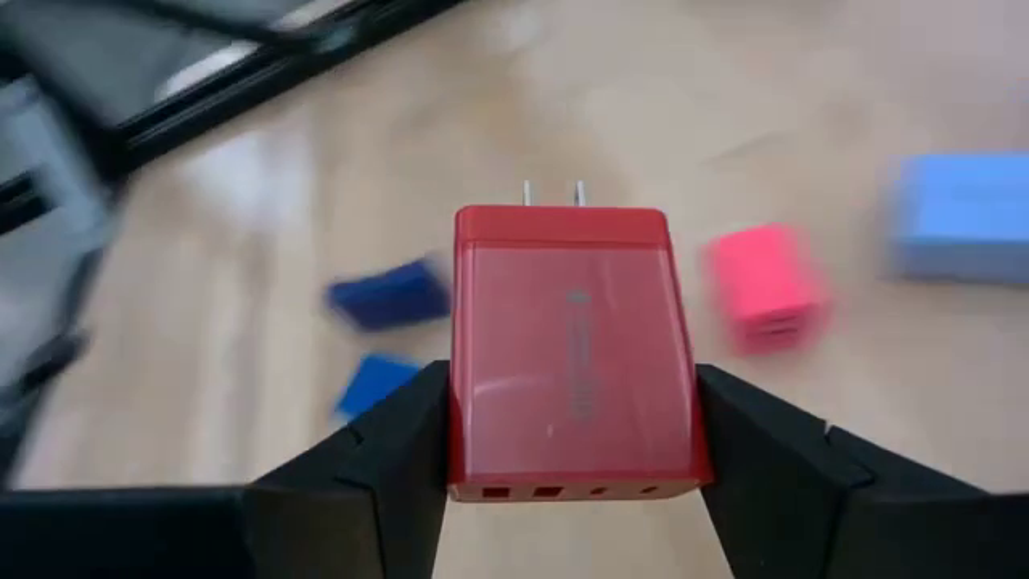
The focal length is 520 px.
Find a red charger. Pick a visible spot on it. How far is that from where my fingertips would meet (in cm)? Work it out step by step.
Where the fingertips would meet: pixel (567, 381), depth ≈ 10.9 cm
Red charger: pixel (574, 378), depth ≈ 8.9 cm
Ahead = object depth - fingertip depth = 8.9 - 10.9 = -2.0 cm
Right of the fingertips ≈ -0.1 cm
Down from the fingertips ≈ -0.4 cm
Total distance = √(ahead² + right² + down²) = √((-2.0)² + (-0.1)² + (-0.4)²) = 2.0 cm
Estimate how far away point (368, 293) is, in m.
0.26
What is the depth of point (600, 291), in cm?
9.7
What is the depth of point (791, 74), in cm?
28.5
